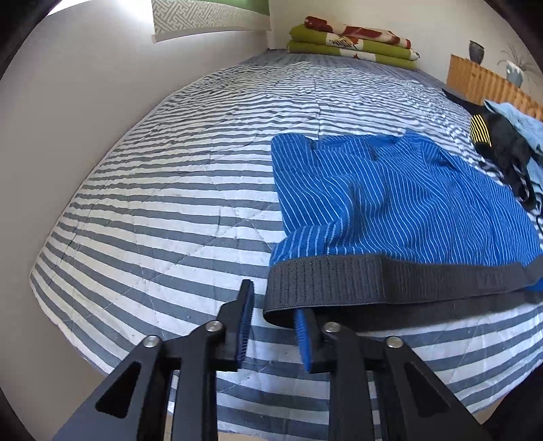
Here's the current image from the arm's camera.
<question>how far is the surface at [420, 86] from the surface at [225, 113] in real life</question>
<answer>72.3 cm</answer>
<question>Find the depth of the surface at [177, 300].</question>
<answer>13.9 cm</answer>
<question>Depth to the surface at [338, 300], please.</question>
<answer>9.9 cm</answer>
<question>Quick one: how much further out is the surface at [420, 86] than the surface at [198, 115]?</question>
<answer>13.3 cm</answer>
<question>So how far away from us is the surface at [330, 227] in this picture?</question>
<answer>14.7 cm</answer>
